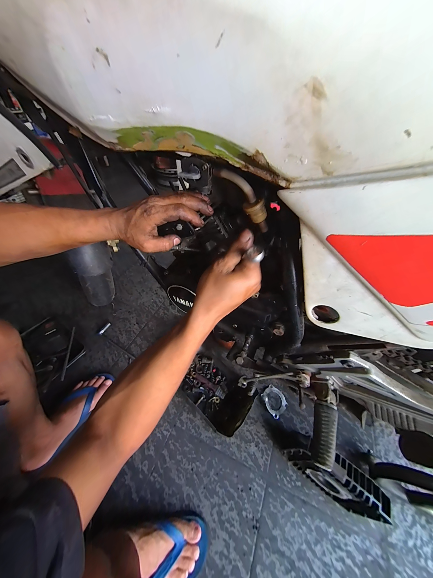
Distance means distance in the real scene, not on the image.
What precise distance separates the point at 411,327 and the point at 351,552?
645 millimetres

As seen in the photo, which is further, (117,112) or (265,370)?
(265,370)

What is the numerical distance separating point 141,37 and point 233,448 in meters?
0.78

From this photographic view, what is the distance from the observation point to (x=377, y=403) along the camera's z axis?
30.8 cm

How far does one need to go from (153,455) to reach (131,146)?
0.71 meters

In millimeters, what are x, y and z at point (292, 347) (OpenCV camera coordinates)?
(141, 108, 338)

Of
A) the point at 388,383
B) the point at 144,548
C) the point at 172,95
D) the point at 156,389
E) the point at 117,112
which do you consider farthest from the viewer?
the point at 144,548

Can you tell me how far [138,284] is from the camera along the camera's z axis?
0.91 metres

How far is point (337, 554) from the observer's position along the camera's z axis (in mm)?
430

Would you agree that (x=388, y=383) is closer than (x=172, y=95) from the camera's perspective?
No

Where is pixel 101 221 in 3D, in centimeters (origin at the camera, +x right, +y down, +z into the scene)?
(-18.1, -10.6, 28.6)

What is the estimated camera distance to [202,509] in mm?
455

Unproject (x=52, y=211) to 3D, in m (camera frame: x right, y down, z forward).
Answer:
(-0.244, -0.115, 0.270)

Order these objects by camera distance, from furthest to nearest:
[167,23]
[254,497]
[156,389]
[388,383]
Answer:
1. [254,497]
2. [388,383]
3. [156,389]
4. [167,23]

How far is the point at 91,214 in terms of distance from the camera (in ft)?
0.94

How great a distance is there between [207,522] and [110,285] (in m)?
0.70

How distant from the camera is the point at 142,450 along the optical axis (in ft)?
1.72

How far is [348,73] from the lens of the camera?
11.3 cm

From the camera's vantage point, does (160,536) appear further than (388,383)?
Yes

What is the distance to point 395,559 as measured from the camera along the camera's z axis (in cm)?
42.8

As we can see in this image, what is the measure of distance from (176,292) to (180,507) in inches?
21.46

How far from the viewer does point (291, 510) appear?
0.47 metres

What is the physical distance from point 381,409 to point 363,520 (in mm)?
454
